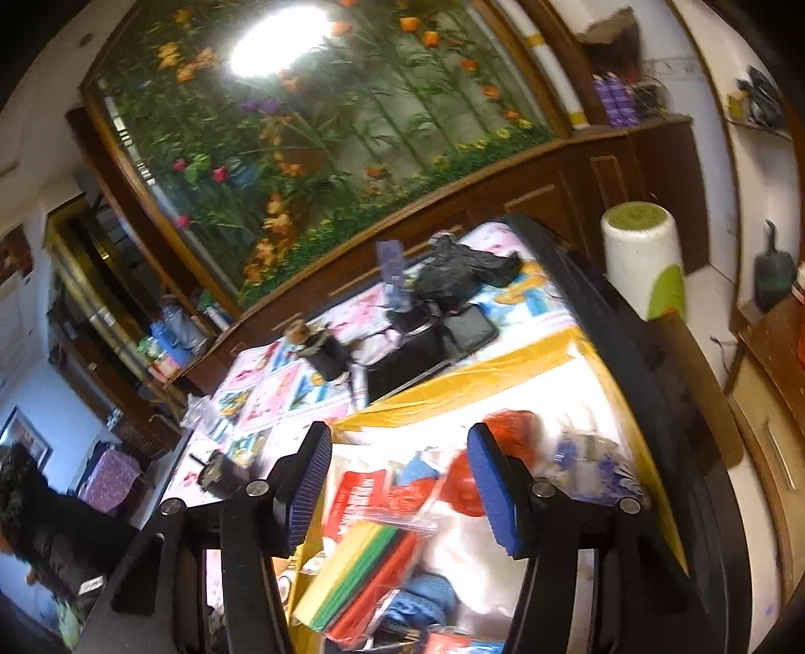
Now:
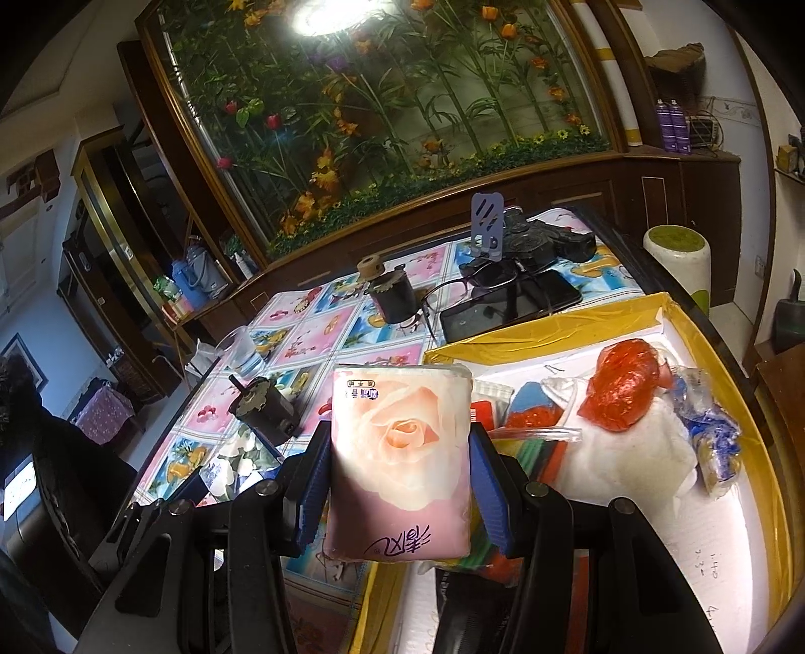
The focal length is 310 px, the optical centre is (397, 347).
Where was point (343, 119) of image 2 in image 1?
[286, 161]
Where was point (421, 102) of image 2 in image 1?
[358, 129]
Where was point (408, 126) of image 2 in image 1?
[351, 155]
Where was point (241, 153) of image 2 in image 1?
[196, 210]
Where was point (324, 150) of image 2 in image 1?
[273, 195]
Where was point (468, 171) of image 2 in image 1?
[415, 191]
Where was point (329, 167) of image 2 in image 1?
[280, 211]
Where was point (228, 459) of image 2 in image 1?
hidden
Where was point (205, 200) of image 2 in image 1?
[171, 260]
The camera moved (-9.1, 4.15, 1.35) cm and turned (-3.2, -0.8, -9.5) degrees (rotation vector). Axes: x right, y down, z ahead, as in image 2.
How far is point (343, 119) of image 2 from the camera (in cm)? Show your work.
Match in image 1: (286, 161)
Lens distortion: too large to triangulate
Estimated depth ≈ 102.7 cm
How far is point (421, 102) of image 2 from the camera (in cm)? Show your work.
Match in image 1: (358, 129)
Lens distortion: too large to triangulate
Estimated depth ≈ 95.9 cm
